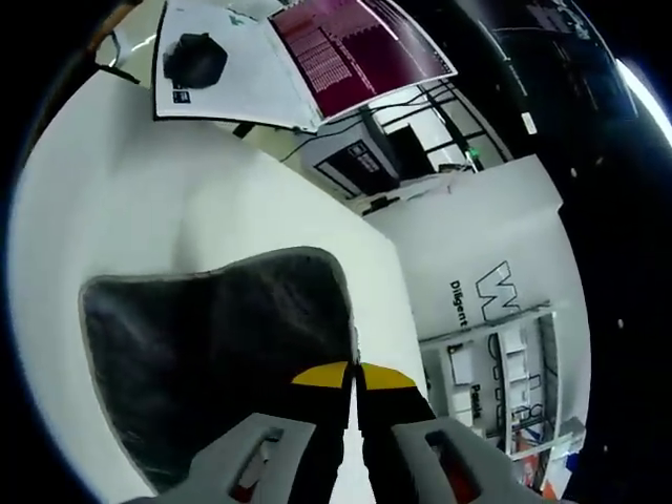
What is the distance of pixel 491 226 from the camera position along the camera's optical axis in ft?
7.028

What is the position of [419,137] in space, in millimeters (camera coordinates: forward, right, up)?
(3392, 1261, 2241)

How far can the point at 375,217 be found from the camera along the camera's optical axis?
112.87 inches

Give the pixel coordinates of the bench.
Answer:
(137, 200)

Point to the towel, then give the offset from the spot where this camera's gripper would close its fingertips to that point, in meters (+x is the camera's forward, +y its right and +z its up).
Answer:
(210, 357), offset (0.045, -0.147, -0.038)

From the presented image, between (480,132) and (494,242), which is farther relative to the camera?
(480,132)

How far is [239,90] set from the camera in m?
0.167

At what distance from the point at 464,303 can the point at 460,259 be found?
1.709ft

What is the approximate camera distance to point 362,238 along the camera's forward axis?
705 mm

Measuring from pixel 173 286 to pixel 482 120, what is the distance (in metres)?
4.401

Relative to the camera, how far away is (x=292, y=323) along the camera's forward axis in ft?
0.461

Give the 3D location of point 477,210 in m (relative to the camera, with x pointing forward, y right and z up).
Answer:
(2.225, 1.484, 0.598)

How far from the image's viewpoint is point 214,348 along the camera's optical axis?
0.175 m

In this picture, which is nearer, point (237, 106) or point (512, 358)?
point (237, 106)

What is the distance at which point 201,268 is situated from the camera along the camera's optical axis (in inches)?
8.73

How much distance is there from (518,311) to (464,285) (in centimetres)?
75.7

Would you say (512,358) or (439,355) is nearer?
(512,358)

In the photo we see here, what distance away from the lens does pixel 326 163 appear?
2013mm

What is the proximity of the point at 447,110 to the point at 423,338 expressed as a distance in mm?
3956
